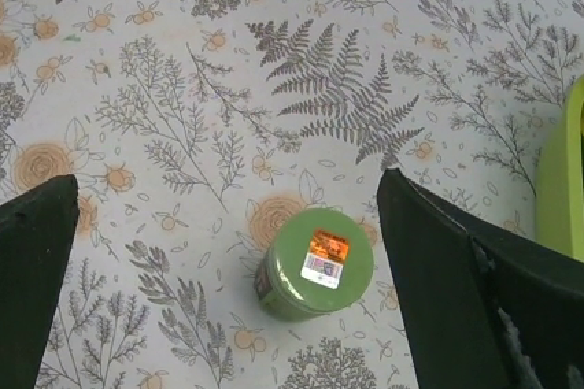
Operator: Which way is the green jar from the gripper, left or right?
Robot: In the photo, the green jar is found to the right of the gripper.
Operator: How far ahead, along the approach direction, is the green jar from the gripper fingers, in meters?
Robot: Only counting the approach direction, the green jar is forward of the fingertip plane by 0.029 meters.
